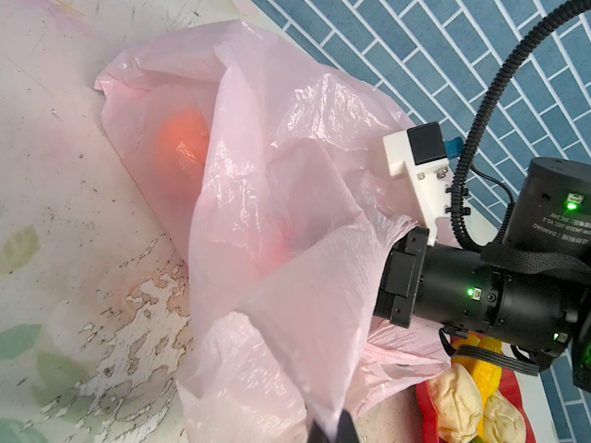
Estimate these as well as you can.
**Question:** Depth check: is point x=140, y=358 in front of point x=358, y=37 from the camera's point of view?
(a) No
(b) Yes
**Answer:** (b)

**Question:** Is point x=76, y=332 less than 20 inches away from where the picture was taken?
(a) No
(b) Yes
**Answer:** (b)

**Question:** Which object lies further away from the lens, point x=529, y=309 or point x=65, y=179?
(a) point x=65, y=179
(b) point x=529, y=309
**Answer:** (a)

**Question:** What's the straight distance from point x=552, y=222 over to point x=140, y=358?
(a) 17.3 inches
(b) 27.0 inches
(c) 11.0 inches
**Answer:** (c)

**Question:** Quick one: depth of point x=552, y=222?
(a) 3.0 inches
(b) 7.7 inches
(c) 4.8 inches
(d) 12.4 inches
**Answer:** (b)

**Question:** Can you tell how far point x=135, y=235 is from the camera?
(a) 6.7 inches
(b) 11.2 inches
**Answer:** (b)

